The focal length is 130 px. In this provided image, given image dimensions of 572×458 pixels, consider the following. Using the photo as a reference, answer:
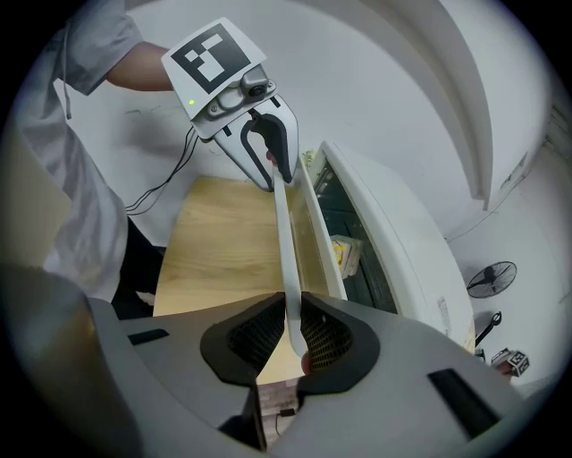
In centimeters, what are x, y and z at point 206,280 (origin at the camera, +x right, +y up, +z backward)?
(-20.0, -12.4, -27.6)

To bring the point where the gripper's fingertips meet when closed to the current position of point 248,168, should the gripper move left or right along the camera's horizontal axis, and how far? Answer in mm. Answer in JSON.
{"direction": "left", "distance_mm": 44}

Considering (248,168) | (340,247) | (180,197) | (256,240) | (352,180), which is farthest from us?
(180,197)

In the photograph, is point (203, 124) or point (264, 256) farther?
point (264, 256)

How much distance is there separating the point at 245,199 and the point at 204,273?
27.6cm

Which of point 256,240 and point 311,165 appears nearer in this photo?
point 311,165

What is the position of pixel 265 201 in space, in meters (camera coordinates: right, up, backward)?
(-0.090, 0.094, -0.475)

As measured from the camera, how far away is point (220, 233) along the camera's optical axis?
13.95 inches

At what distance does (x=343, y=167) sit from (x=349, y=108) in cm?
32.1

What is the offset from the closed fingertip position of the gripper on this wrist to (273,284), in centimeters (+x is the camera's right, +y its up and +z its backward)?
(-3.5, -9.0, -21.4)

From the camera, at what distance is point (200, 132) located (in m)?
0.108

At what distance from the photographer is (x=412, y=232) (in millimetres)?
149

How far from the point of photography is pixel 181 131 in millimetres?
302

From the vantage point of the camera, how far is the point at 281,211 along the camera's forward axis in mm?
151

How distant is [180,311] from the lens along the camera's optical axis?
0.218 metres

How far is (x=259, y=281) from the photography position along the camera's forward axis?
31.6 cm

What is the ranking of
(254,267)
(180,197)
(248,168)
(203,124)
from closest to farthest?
(203,124) < (248,168) < (254,267) < (180,197)

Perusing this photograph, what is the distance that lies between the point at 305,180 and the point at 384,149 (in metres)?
0.513

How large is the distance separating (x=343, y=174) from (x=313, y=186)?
13.0 centimetres

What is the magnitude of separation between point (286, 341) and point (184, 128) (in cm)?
65.5

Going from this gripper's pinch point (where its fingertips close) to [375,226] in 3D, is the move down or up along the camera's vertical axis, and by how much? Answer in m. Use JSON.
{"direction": "up", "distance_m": 0.054}

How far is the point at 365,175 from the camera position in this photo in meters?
0.198

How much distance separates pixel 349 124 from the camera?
1.190 feet

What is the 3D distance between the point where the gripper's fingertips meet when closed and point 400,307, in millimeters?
116

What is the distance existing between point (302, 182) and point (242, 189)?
0.366m

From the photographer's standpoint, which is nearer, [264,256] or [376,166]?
[376,166]

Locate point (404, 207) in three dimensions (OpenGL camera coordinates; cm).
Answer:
(18.9, 3.3, -18.4)
